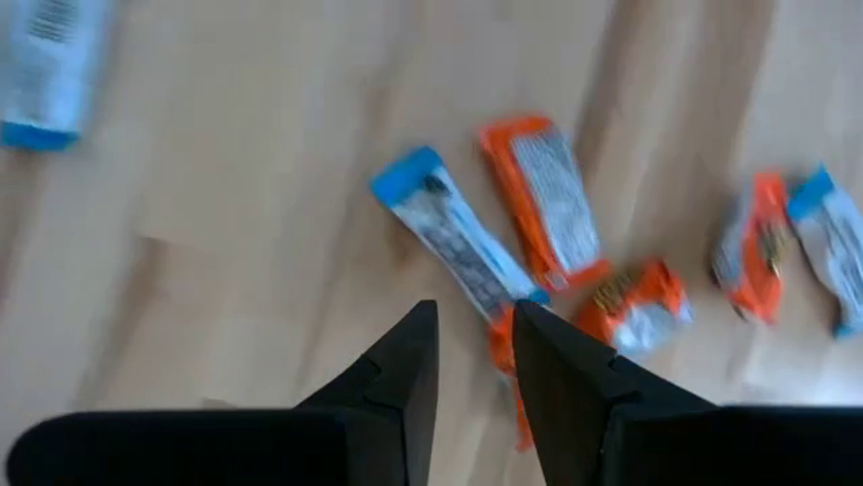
How far apart sideways are the gripper tips and the blue-white bar near column 453, row 243, and in what direction? In centimetres, please. Answer: 0.5 cm to the left
Test item: indicate whether the orange bar near column 546, row 196 is located left or right of the gripper. Answer: Right
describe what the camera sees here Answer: A black two-finger gripper is over a wood-look surface with several small orange and blue-white wrapped snacks scattered on it.
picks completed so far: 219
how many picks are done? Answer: 219 picks have been completed so far.
In the wrist cam, what up/down offset separates the end effector's pointing axis from the orange bar near column 546, row 196? In centimetres, please. Answer: 0.4 cm up
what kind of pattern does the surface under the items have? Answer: wood grain
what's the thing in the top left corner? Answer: a blue and white wrapped bar
